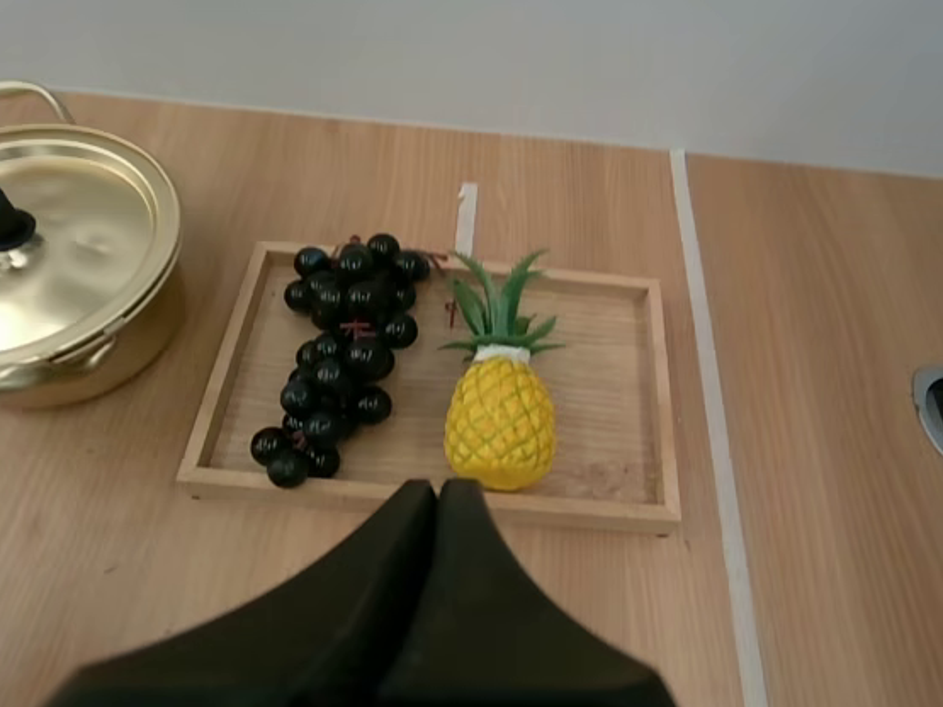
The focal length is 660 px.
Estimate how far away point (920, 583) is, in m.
0.364
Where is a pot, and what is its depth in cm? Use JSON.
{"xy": [75, 289], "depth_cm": 33.2}
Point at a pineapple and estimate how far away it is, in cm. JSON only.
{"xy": [502, 425], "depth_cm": 32.0}
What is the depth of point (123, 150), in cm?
38.4
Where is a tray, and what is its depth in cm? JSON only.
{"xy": [610, 480], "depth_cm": 37.1}
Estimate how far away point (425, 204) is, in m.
0.481
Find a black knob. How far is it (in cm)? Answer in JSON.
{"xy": [4, 228], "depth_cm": 33.0}
